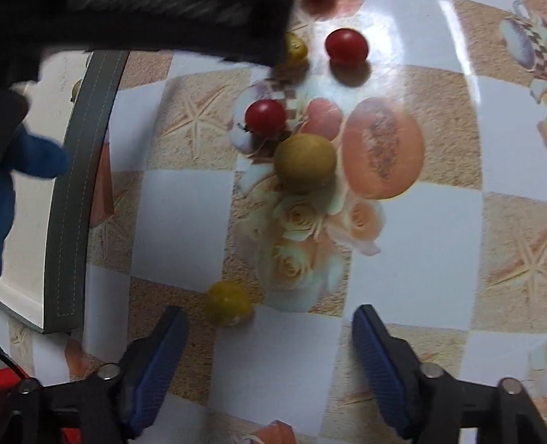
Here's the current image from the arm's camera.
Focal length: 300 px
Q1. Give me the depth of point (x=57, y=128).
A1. 21.1 centimetres.

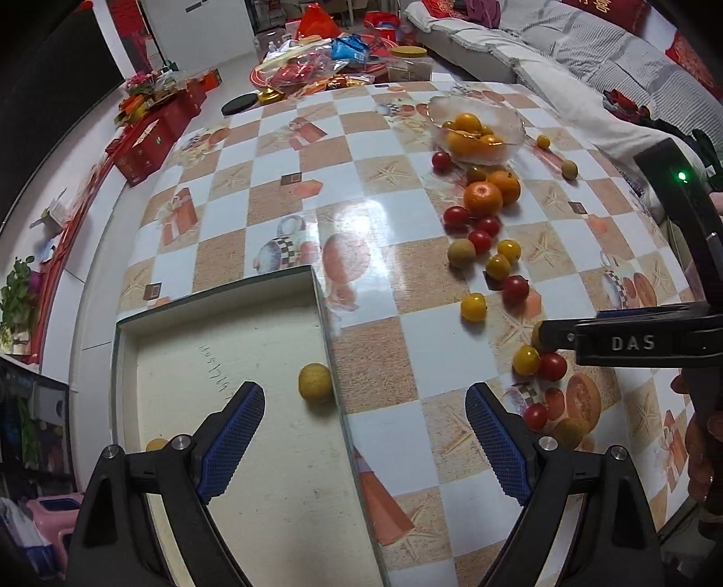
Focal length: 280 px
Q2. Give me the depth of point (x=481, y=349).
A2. 19.8 centimetres.

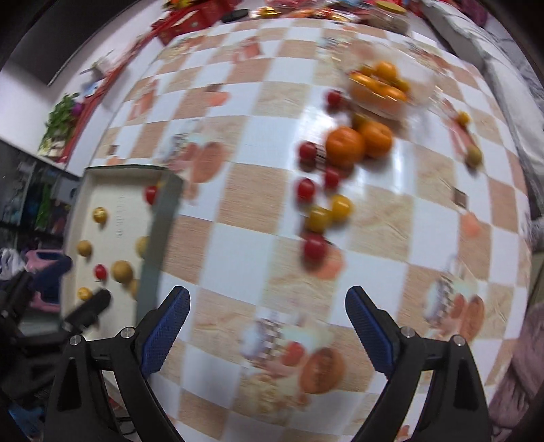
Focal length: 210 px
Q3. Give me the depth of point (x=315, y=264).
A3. 17.7 centimetres.

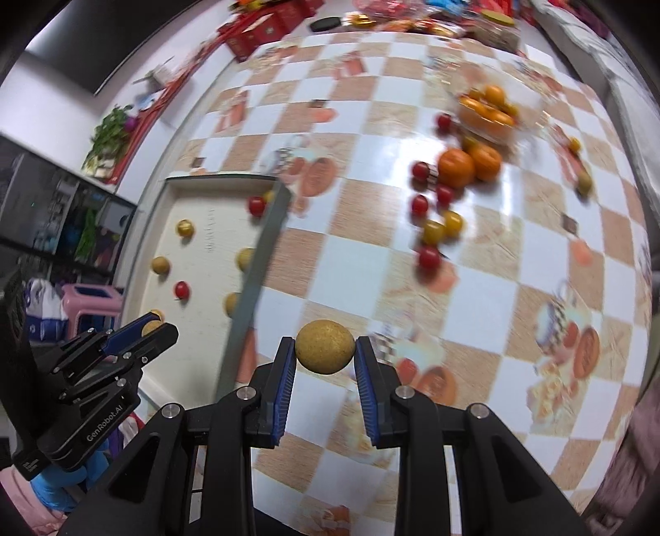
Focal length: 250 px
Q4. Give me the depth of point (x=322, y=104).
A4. 28.7 centimetres.

